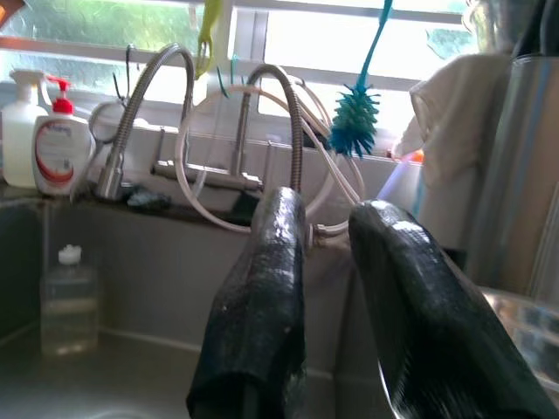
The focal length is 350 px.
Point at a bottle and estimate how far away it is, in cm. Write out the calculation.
Pixel: (68, 287)
Edge pixels: (69, 245), (69, 353)
Size in the image = 353 - 245 = 108 px
Real size ≈ 16.7 cm
Depth = focal length · real size / size in the image = 350 · 16.7 / 108 = 54.1 cm
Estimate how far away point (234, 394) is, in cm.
5.6
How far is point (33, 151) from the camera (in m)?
0.563
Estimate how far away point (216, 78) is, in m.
0.552
